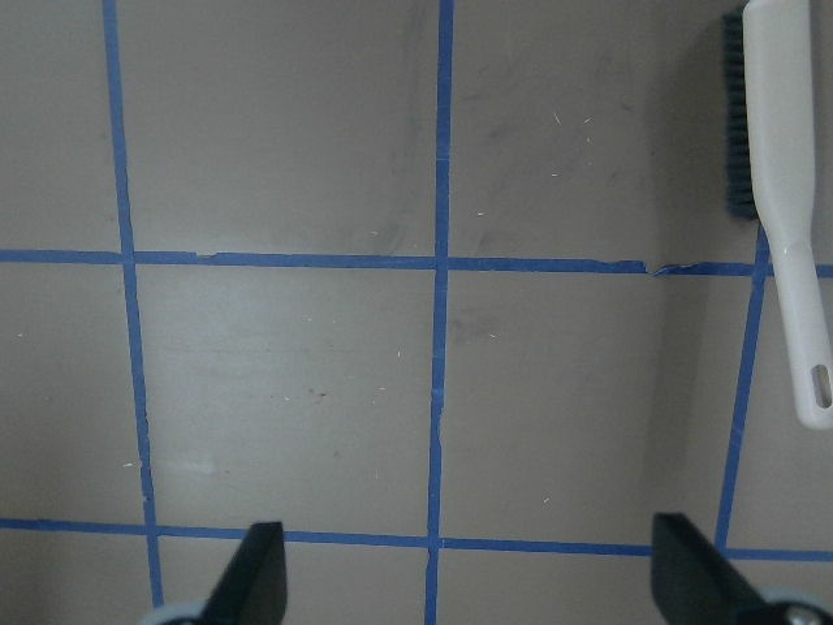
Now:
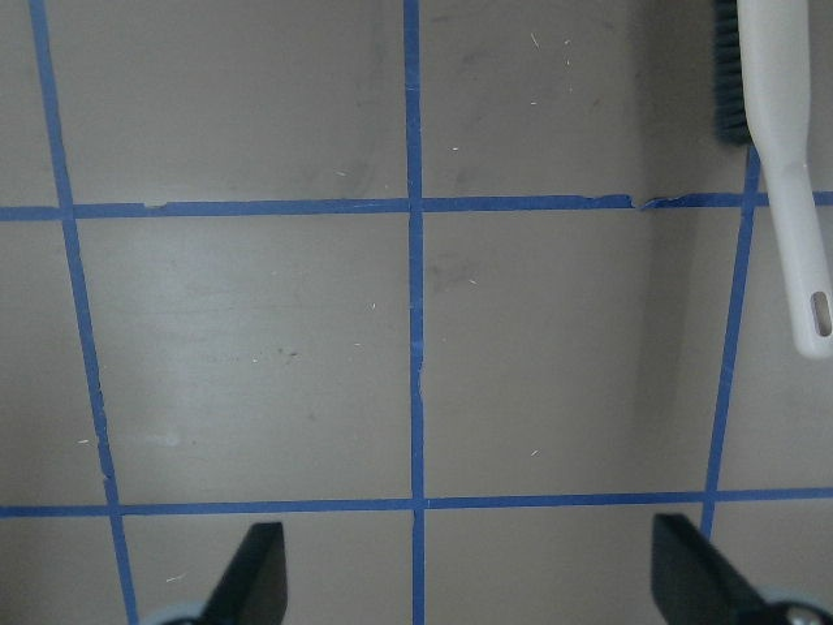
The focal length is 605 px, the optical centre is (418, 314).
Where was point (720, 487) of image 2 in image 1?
[729, 544]
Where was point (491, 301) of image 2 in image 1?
[509, 354]
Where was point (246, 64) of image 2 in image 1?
[294, 133]
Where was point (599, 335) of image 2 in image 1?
[612, 391]
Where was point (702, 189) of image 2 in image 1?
[713, 258]
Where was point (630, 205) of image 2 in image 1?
[644, 270]
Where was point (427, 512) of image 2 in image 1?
[441, 551]
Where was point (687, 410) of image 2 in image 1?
[697, 468]
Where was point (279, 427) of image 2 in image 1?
[306, 462]
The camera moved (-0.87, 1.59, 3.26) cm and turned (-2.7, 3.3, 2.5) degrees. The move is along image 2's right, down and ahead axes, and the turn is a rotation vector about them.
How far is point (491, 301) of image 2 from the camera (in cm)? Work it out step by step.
In image 1: (509, 354)
Lens distortion: small
With the camera's turn undone = (509, 354) rotated by (2.7, -3.3, -2.5) degrees = (475, 322)
Parallax in y = 322 - 301 = 21 px
Pixels from centre = 322 - 314 = 8 px
Depth = (focal length × move down - pixels from centre × move ahead) / parallax = (605 × 1.59 - 8 × 3.26) / 21 = (961.95 - 26.08) / 21 = 935.87 / 21 = 44.6 cm
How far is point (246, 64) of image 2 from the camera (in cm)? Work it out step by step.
In image 1: (294, 133)
Lens distortion: small
With the camera's turn undone = (294, 133) rotated by (2.7, -3.3, -2.5) degrees = (246, 105)
Parallax in y = 105 - 64 = 41 px
Pixels from centre = 105 - 314 = -209 px
Depth = (focal length × move down - pixels from centre × move ahead) / parallax = (605 × 1.59 - (-209) × 3.26) / 41 = (961.95 - (-681.34)) / 41 = 1643.29 / 41 = 40.1 cm
